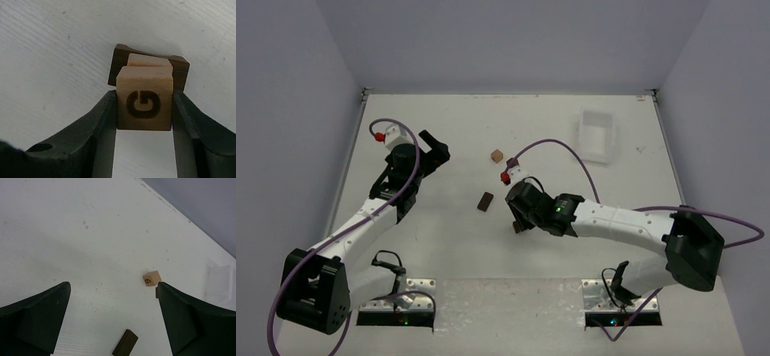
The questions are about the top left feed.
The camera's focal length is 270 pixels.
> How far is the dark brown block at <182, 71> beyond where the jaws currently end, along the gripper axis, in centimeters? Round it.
~3 cm
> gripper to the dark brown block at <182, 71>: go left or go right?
right
